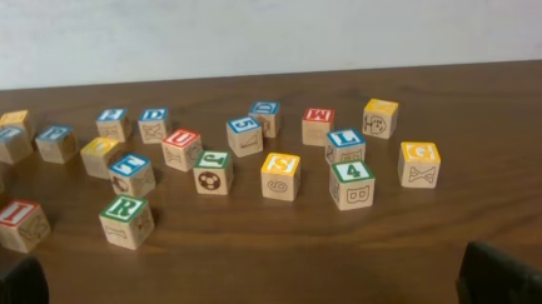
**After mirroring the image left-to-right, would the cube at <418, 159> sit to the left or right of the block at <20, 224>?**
left

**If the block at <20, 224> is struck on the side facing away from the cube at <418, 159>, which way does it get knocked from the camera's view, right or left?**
right

